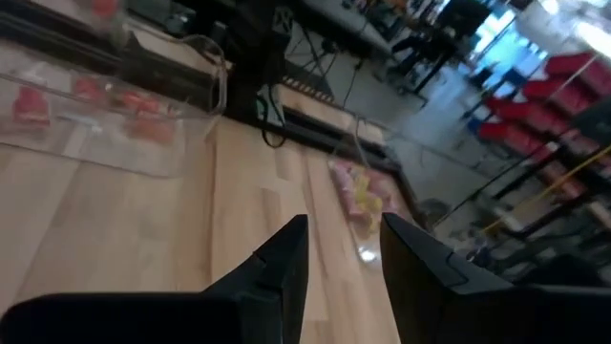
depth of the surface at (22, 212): 9.9 inches
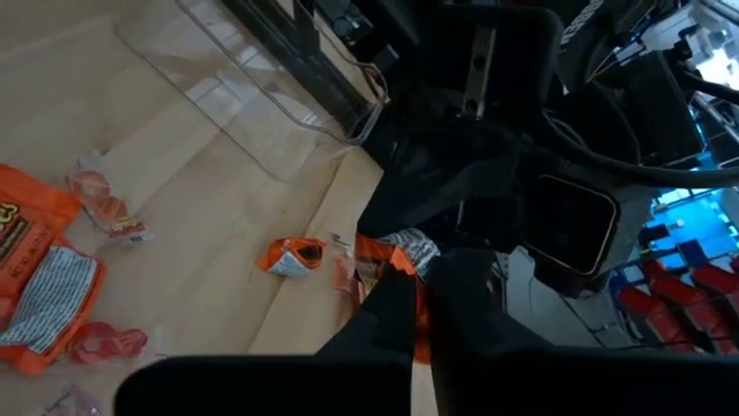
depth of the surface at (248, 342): 12.6 inches
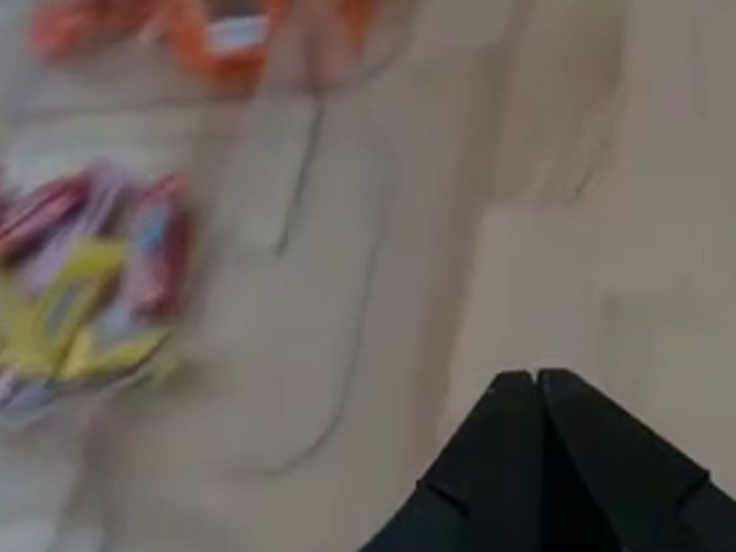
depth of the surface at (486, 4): 14.5 inches
